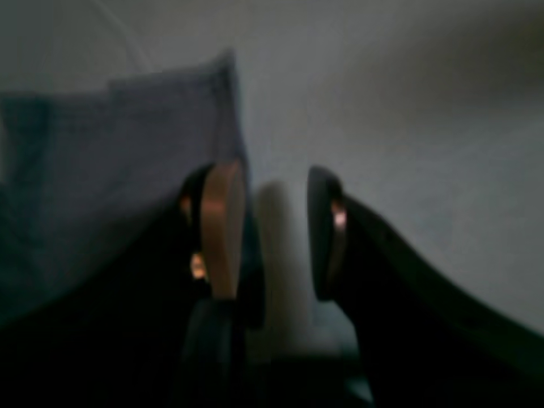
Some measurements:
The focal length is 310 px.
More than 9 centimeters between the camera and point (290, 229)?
Yes

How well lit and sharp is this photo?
It is dim and blurry, with the lower part almost black.

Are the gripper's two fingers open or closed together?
They are open, with a gap between their tips.

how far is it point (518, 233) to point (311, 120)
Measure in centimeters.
9.4

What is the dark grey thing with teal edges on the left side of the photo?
It looks like a piece of cloth, though the photo is too dim to say what kind.

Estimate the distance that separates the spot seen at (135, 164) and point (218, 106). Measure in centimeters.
5.1

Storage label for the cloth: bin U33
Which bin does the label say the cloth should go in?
Bin U33

